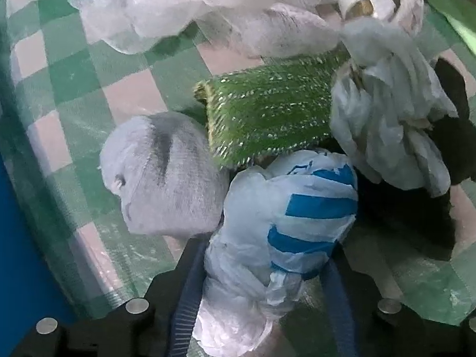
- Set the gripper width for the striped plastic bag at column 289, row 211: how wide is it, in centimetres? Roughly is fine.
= 4
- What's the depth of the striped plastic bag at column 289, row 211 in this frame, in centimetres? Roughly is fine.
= 10
